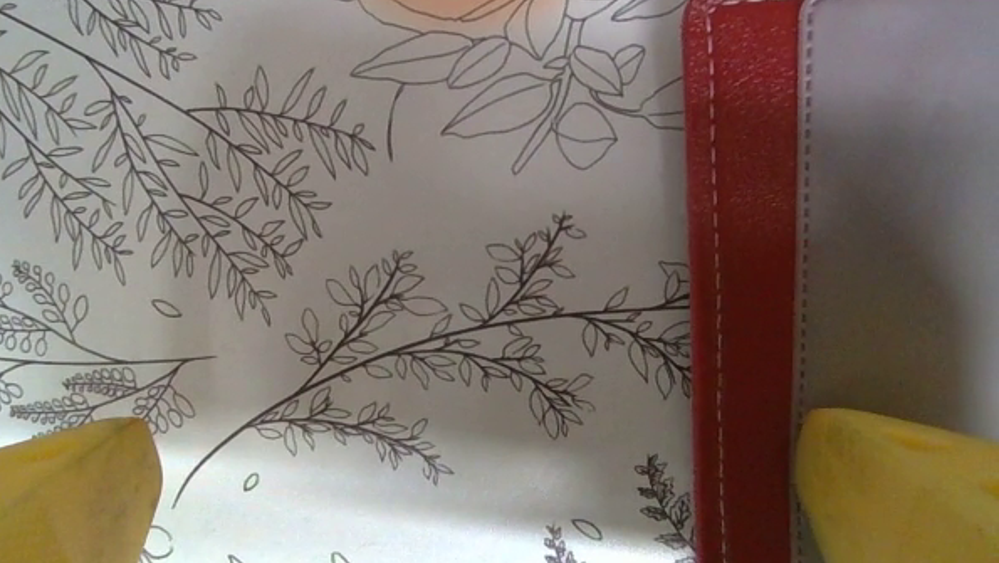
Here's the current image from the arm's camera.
**offset fingertips→the wallet at column 843, row 86, gripper frame, all three axes
Use centimeters.**
right 4.7 / up 4.9 / forward 1.3

**How far across, left or right, is the red card holder at column 739, row 27 from the jaws in centimeters?**
right 3.4

